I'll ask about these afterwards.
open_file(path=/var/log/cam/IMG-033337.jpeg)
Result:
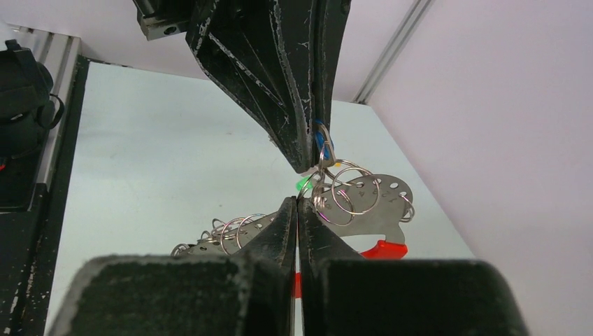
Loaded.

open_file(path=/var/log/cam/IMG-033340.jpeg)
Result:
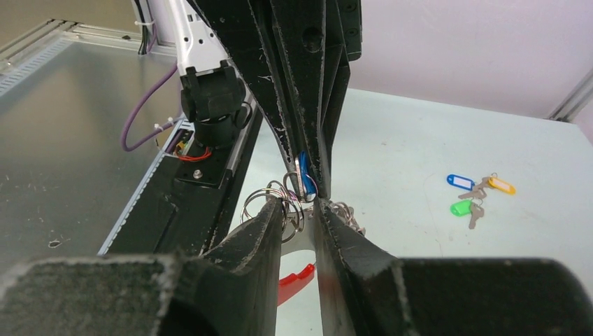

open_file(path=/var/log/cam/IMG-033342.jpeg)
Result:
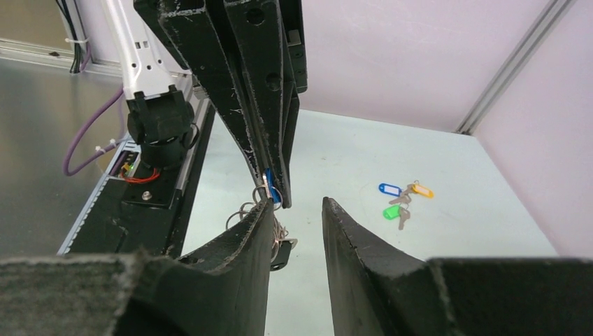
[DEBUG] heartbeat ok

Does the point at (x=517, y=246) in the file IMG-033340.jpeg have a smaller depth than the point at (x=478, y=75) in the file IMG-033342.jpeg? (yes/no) yes
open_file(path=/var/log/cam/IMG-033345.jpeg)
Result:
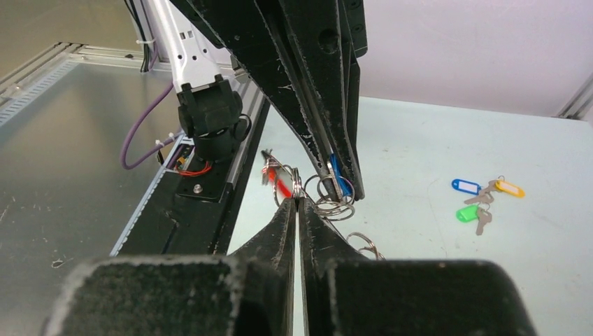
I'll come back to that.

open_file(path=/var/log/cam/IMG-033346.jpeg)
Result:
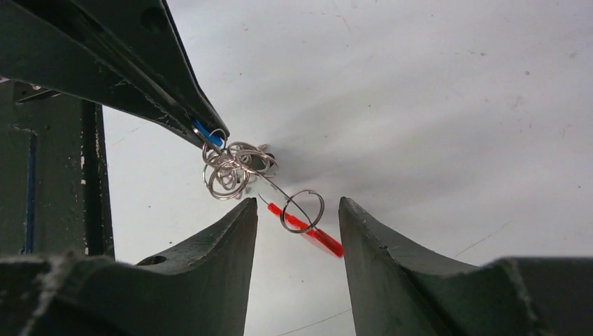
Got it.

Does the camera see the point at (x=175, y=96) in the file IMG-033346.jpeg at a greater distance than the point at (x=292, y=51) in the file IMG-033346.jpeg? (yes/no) no
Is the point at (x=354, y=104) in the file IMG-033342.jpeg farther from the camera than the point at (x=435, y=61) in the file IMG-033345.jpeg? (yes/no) yes
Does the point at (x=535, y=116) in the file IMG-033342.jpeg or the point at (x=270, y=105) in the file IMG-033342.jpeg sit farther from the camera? the point at (x=535, y=116) in the file IMG-033342.jpeg
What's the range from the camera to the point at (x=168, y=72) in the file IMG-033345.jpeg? 28.4 inches
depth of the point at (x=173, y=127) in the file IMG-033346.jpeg 5.0 inches
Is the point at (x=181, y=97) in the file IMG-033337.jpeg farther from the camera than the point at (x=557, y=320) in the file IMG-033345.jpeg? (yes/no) yes
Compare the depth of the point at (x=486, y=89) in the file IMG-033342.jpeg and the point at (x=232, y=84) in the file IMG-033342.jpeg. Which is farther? the point at (x=486, y=89) in the file IMG-033342.jpeg
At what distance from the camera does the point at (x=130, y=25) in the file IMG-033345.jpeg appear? 29.0 inches
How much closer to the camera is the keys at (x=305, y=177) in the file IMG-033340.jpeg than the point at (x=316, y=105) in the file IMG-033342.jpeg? 27.2 inches
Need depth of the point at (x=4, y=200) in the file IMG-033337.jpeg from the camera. 13.6 inches
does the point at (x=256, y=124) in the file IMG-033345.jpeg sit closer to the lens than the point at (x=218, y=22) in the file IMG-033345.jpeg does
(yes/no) no
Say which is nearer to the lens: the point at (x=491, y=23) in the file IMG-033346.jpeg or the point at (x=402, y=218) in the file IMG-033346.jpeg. the point at (x=402, y=218) in the file IMG-033346.jpeg
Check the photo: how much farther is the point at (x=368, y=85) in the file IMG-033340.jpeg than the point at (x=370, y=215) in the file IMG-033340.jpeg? 11.5 inches
